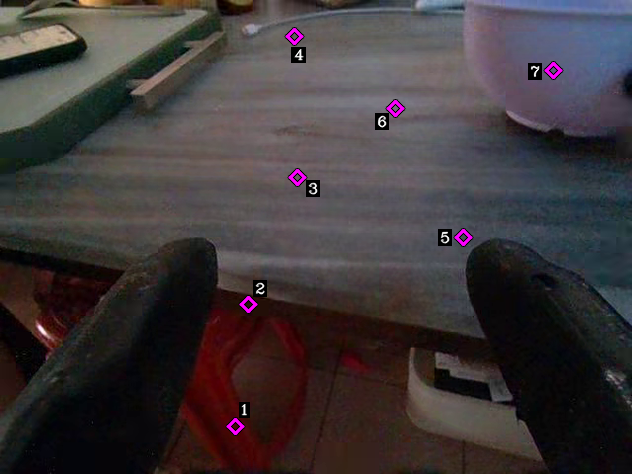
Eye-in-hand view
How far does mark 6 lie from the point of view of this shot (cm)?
around 24.9 cm
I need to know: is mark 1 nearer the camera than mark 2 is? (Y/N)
N
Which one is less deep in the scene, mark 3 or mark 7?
mark 7
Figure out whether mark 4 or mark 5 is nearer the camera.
mark 5
